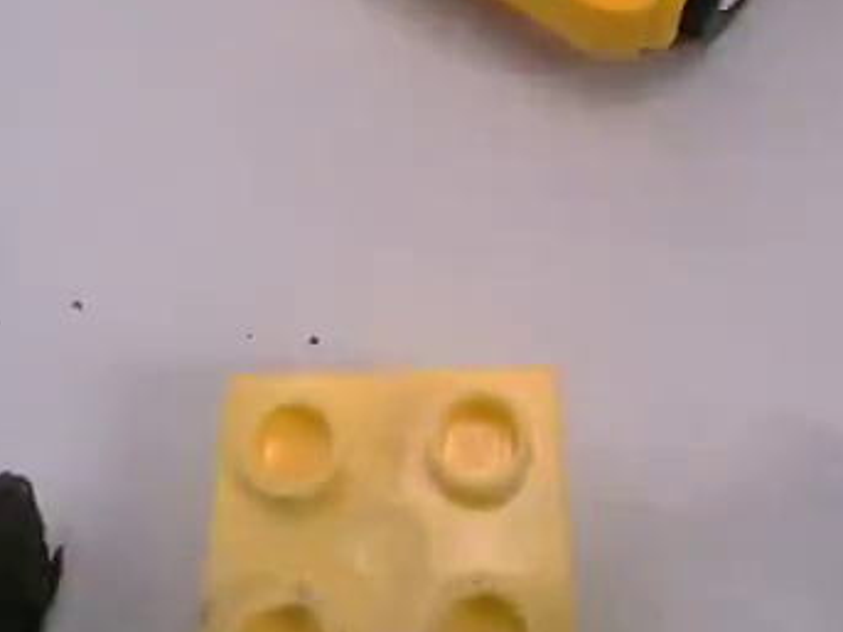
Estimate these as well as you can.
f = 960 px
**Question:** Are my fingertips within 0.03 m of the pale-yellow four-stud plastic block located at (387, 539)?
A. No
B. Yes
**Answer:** B. Yes

